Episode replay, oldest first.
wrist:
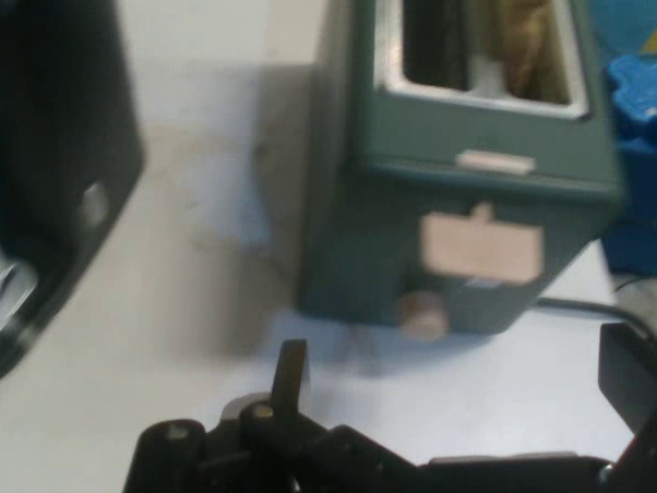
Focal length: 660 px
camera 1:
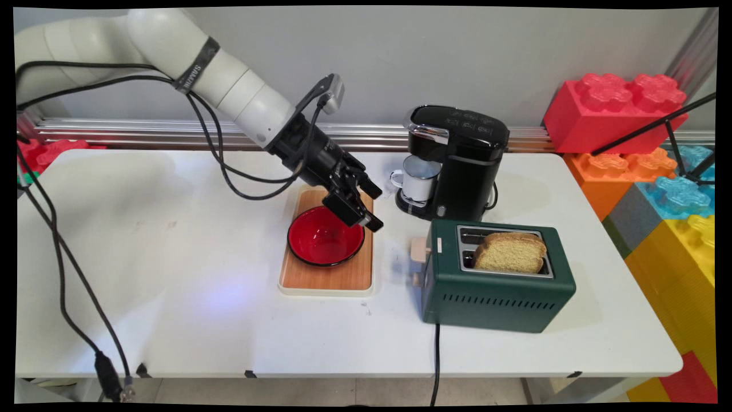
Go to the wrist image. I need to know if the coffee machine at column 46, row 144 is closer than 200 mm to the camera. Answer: no
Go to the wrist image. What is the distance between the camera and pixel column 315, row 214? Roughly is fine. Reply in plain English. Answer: The depth is 352 mm.
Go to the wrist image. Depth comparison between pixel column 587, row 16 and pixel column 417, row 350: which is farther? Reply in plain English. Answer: pixel column 417, row 350
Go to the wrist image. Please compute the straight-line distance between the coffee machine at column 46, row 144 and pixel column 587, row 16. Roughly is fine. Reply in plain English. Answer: That's roughly 272 mm.
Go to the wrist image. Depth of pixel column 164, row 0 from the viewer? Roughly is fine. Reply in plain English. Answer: That's 516 mm.
